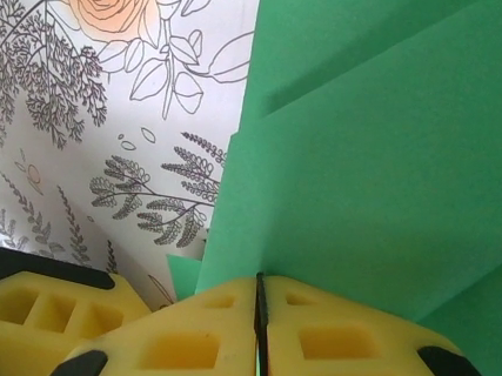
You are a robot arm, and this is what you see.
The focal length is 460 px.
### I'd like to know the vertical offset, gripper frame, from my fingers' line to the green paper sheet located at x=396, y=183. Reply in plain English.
According to the wrist camera, the green paper sheet located at x=396, y=183 sits relative to the claw's center line at 1.3 inches up.

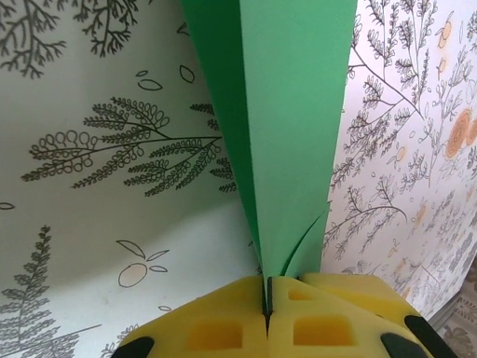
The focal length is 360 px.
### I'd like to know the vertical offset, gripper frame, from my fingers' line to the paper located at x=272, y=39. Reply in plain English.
According to the wrist camera, the paper located at x=272, y=39 sits relative to the claw's center line at 2.3 inches up.

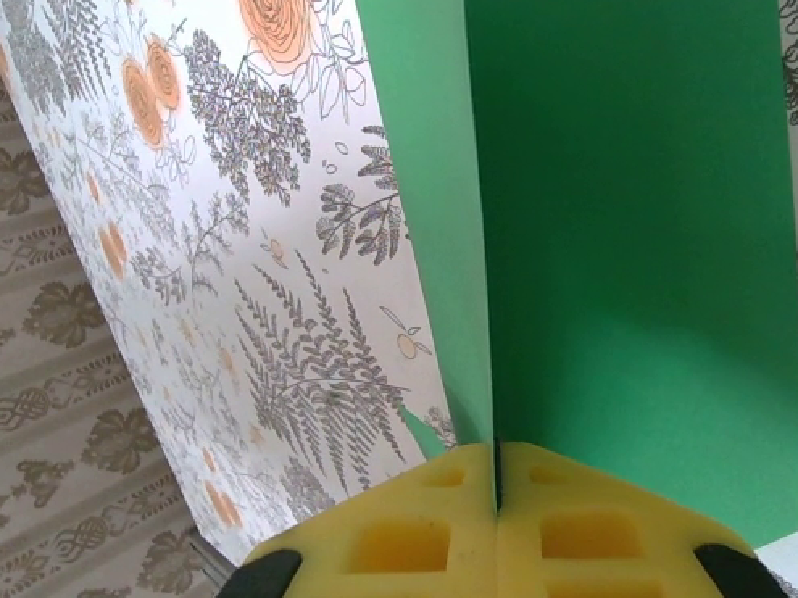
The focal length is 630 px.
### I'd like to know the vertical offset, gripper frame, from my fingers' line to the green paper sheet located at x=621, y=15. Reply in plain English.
According to the wrist camera, the green paper sheet located at x=621, y=15 sits relative to the claw's center line at 2.4 inches up.

